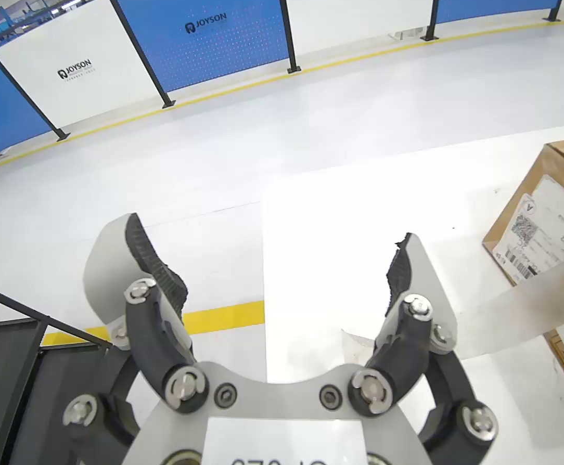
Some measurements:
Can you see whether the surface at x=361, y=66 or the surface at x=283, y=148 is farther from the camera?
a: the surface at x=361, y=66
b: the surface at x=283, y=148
a
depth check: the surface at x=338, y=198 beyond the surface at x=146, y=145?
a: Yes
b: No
b
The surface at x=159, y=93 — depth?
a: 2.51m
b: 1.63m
a
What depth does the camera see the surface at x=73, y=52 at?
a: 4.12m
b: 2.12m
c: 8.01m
b
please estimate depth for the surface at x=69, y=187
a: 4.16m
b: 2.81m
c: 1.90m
c
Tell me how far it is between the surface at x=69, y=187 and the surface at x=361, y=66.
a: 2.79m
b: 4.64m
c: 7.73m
a
